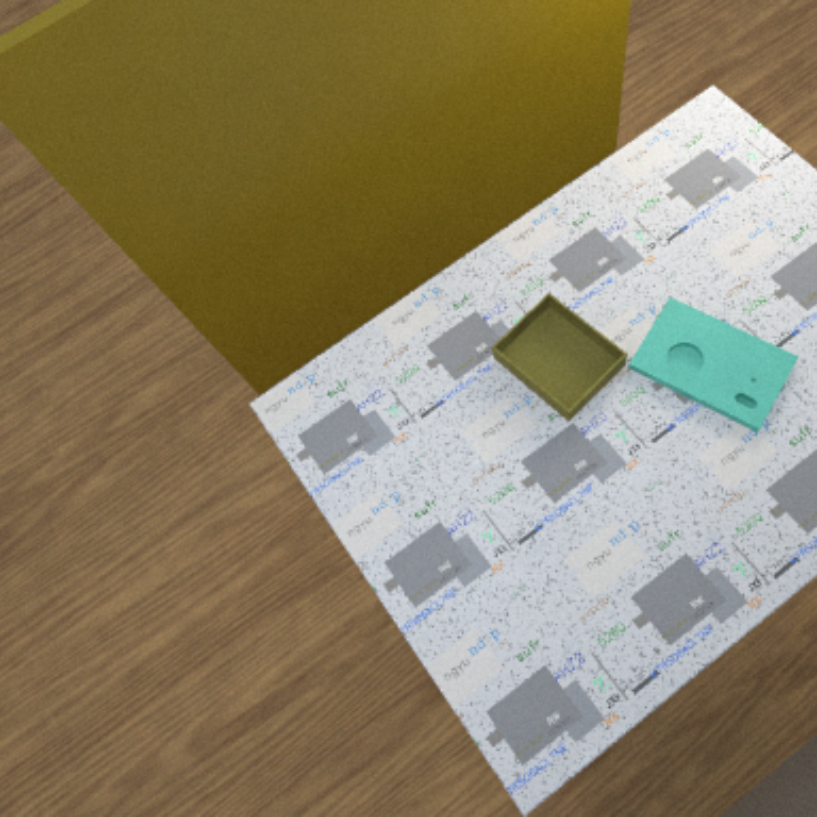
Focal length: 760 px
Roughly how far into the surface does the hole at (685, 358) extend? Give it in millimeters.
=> 10 mm
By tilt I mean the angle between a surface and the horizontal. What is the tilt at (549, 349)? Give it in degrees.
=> 0 degrees
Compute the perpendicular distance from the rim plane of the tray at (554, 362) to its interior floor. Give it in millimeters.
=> 28 mm
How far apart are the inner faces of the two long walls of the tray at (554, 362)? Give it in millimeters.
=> 96 mm
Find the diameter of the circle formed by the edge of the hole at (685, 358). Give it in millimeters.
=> 43 mm
